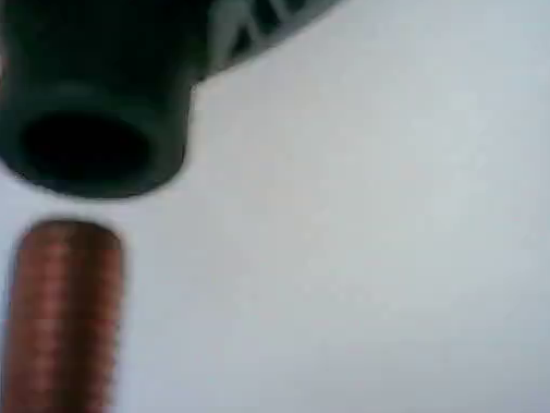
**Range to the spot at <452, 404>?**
0.205 metres

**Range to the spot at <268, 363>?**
0.208 metres

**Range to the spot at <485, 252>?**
0.234 metres

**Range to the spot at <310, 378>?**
0.206 metres

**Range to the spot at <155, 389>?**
0.198 metres

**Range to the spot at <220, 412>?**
0.196 metres

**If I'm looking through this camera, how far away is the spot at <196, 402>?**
0.197 metres

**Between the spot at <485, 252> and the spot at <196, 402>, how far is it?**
0.147 metres

